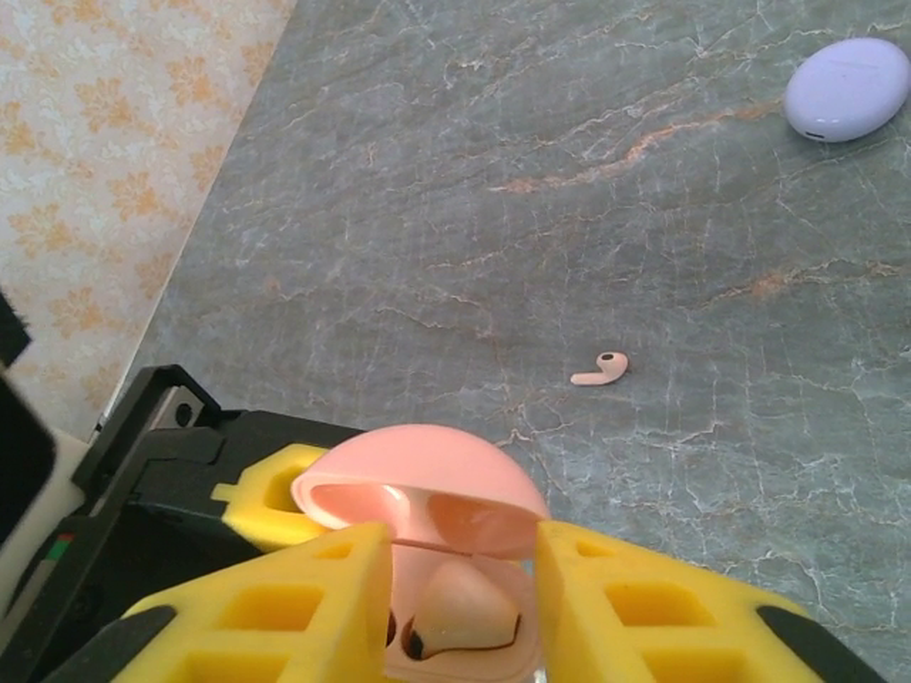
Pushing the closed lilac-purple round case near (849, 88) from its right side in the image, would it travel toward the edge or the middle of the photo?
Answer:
the middle
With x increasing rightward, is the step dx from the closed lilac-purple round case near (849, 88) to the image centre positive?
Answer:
no
